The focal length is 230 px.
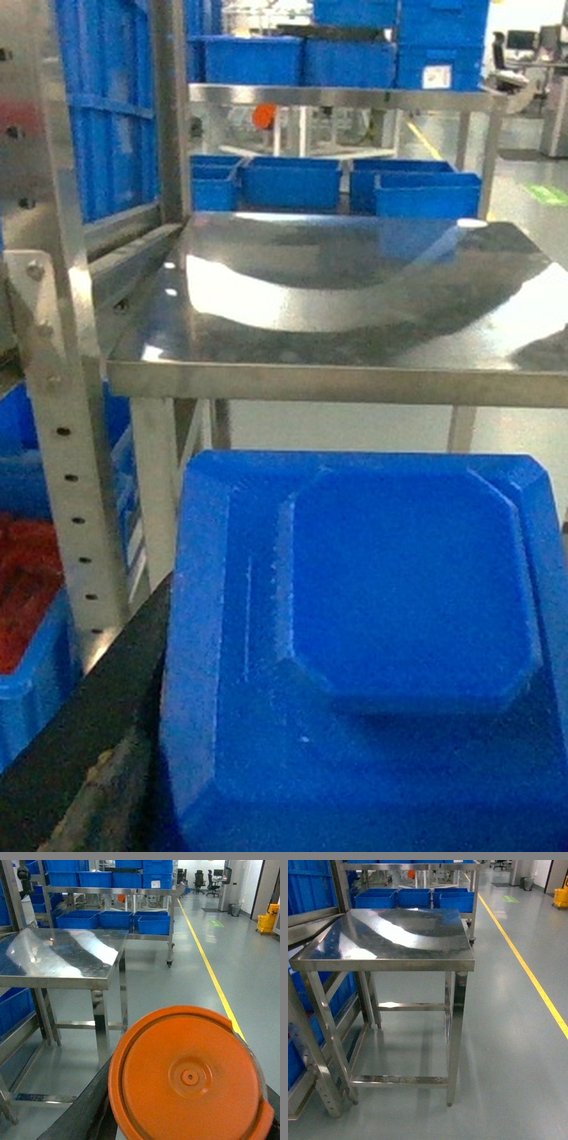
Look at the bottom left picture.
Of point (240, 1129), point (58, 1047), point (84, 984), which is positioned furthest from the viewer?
point (58, 1047)

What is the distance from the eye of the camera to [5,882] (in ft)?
3.623

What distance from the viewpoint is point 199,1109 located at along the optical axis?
6.4cm

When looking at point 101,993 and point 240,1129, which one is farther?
point 101,993

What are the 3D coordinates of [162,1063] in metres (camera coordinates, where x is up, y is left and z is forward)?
(-0.019, -0.007, 0.068)

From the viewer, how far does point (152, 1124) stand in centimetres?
6.3

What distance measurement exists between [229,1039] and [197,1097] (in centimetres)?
1.9

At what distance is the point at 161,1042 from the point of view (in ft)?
0.228

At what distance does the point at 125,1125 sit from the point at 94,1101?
0.44 inches

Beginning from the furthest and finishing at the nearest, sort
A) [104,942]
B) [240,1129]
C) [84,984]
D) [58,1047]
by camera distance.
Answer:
[58,1047], [104,942], [84,984], [240,1129]

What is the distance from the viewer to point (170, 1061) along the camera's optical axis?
0.223 feet

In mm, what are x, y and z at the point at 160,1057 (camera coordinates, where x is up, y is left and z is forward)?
(-17, -6, 68)

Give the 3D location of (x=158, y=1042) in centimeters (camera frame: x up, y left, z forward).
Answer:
(-1.3, -0.6, 7.0)

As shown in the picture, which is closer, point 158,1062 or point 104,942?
point 158,1062

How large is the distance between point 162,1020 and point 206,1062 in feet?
0.059

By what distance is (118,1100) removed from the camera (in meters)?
0.065

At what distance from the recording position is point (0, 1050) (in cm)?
118.9

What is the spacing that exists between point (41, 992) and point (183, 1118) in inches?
56.85

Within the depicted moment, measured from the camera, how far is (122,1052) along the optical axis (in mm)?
70

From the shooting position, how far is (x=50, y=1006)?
1.449m

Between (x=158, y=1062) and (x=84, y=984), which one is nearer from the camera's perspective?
(x=158, y=1062)
